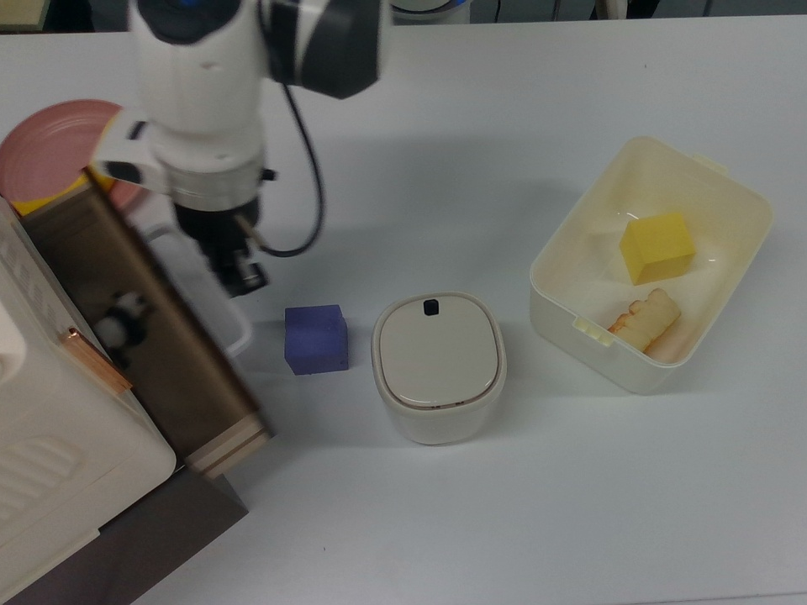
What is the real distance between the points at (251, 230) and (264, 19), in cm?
18.9
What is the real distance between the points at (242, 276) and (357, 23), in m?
0.261
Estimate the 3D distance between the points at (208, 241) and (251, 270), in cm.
5.1
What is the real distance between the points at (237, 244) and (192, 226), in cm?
4.4
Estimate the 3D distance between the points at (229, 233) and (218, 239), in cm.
1.1
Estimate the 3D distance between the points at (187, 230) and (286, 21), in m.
0.204
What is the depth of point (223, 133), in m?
0.541
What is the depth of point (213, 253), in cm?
68.8
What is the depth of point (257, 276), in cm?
69.4
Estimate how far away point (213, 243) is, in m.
0.656
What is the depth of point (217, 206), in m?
0.604
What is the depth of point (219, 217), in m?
0.627
